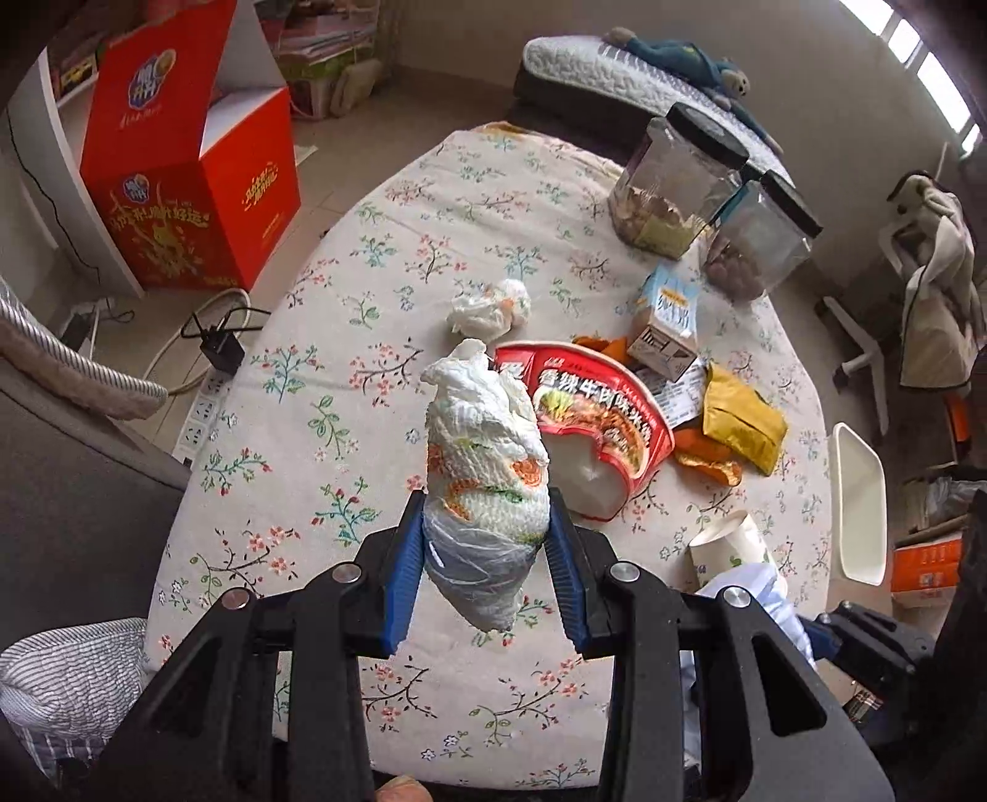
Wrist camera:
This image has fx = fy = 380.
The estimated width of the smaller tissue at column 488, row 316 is 3.3 centimetres.
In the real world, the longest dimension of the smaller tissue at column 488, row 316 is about 6.0 centimetres.
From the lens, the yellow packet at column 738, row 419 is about 27.6 centimetres away.
